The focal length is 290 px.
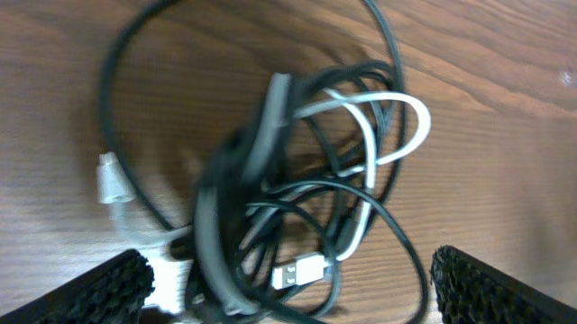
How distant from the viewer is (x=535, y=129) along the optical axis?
265 mm

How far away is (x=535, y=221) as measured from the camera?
0.274m

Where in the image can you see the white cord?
[423, 121]

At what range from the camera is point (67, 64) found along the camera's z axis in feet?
0.401

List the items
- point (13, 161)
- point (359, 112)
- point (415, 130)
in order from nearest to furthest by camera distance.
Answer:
1. point (13, 161)
2. point (359, 112)
3. point (415, 130)

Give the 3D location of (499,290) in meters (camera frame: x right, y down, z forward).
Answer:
(0.048, 0.030, 0.067)

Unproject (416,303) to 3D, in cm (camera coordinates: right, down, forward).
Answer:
(9.2, 10.5, 21.5)

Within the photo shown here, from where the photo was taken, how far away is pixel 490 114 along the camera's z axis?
238 mm

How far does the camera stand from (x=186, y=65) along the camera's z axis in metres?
0.141

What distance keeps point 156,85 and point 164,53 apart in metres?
0.015

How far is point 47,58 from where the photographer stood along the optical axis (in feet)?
0.391

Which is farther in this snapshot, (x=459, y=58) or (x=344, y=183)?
(x=459, y=58)

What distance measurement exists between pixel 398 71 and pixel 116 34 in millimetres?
163

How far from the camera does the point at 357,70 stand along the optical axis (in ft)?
0.583

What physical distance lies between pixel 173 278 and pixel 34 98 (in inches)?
3.91

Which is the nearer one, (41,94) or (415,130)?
(41,94)

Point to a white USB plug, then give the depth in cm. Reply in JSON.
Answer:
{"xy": [297, 272], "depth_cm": 16.1}

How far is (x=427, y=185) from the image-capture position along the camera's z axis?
213 millimetres

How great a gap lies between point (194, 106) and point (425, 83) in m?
0.158
